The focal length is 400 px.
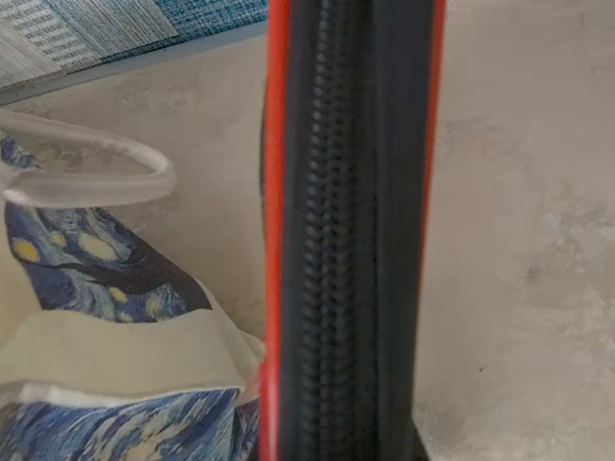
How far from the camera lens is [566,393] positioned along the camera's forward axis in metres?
0.281

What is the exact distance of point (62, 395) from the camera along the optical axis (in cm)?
18.2

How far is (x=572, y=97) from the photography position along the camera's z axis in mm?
324

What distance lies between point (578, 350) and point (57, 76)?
71.0 cm

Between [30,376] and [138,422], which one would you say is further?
[138,422]

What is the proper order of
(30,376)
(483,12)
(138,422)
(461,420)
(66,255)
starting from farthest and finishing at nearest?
1. (483,12)
2. (461,420)
3. (66,255)
4. (138,422)
5. (30,376)

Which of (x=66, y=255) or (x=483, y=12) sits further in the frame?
(x=483, y=12)

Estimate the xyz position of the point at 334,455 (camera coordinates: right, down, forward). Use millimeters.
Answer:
(4, 32, 63)

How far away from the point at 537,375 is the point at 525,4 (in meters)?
0.315

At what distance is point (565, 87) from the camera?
32.9 cm

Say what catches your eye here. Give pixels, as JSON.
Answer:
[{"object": "rectangular black-red case", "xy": [336, 223]}]

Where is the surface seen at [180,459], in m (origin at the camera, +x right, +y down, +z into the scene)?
(-0.071, 0.120, 0.242)

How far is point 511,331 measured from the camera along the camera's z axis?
30.1 cm

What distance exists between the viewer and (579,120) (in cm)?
31.8

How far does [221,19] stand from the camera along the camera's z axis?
1.696 ft

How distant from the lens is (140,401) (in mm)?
214

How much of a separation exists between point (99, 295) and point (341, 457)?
0.238 metres

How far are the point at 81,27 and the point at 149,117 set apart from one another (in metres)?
0.160
